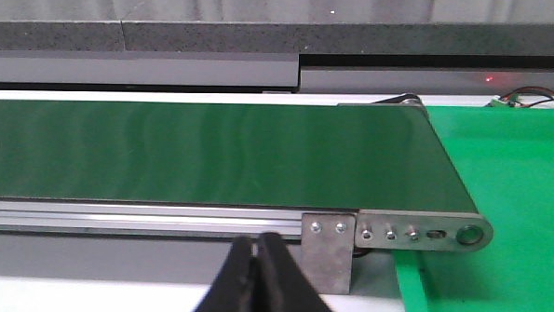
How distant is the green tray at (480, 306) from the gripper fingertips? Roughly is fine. That's about 0.24 m.
